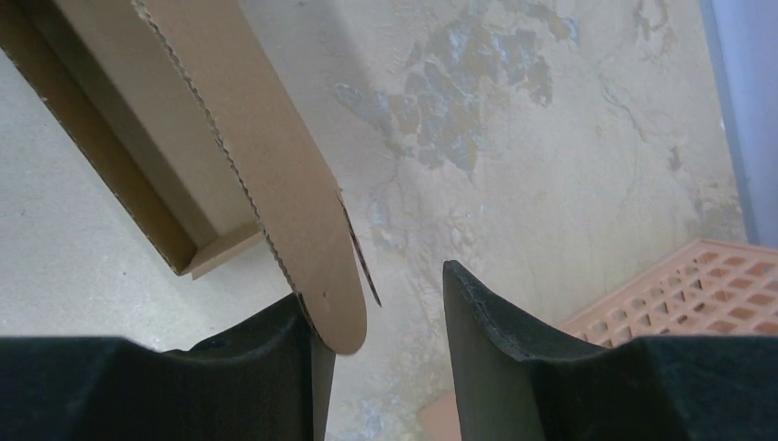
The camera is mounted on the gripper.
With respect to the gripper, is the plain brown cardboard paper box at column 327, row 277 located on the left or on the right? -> Left, as far as I can tell.
